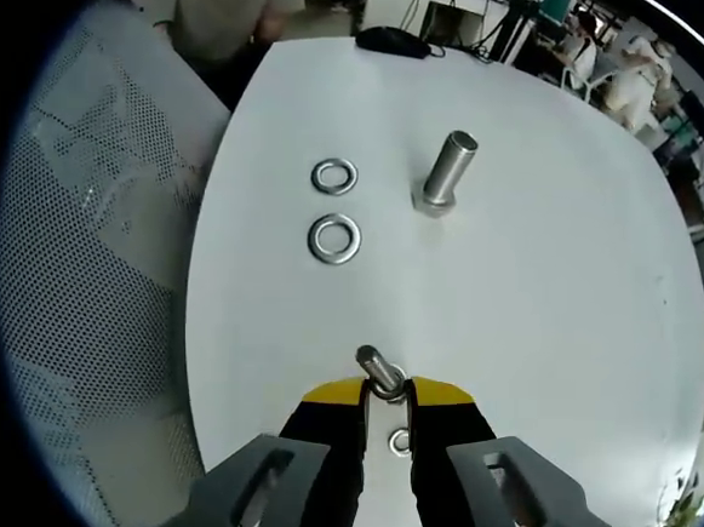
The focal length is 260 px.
Range to the large steel stud located at (x=448, y=171)? Measure in centimetres.
Answer: 14.4cm.
Which one is closer up, the small stud located at (x=381, y=371) or the white table located at (x=554, y=278)?
Answer: The small stud.
I need to know which of the small washer located at (x=391, y=394) and the spot at (x=221, y=324) is farther from the camera.
Answer: The spot at (x=221, y=324).
Depth estimate for the spot at (x=422, y=287), please. Measure in centimetres.
Answer: 16.6cm.
The spot at (x=337, y=55) — depth? Measure in centimetres.
Answer: 27.5cm.
Find the distance between the spot at (x=387, y=427) and the camera. Measure in centimetres.
Answer: 13.4cm.
